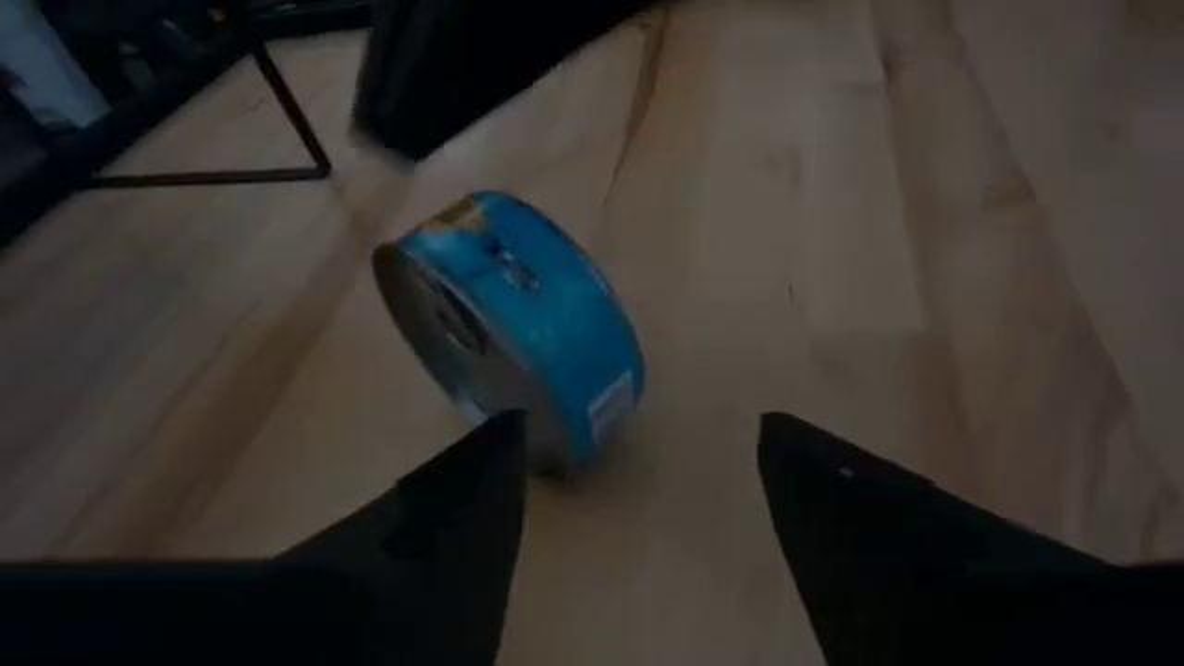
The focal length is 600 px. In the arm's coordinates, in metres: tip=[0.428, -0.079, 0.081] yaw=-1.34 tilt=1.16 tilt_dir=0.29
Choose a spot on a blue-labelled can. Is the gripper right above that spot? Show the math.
Blue-labelled can: pixel (504, 304)
Where the gripper would land: (671, 613)
Gap right in the picture ≈ -0.030 m
Gap up in the picture ≈ 0.036 m
Picture right, in the arm's axes = (cos(yaw), sin(yaw)) = (cos(-1.34), sin(-1.34)) = (0.229, -0.973)
Picture up, in the arm's axes = (-sin(yaw), cos(yaw)) = (0.973, 0.229)
Move = gap right × picture right + gap up × picture up = -0.030 × (0.229, -0.973) + 0.036 × (0.973, 0.229) = (0.028, 0.037) m
New position = tip + move = (0.428, -0.079) + (0.028, 0.037) = (0.456, -0.042) m
Length of the move = √(0.028² + 0.037²) = 0.046 m
Lined up (within 0.02 m)? 0.046 ≥ 0.02, so no
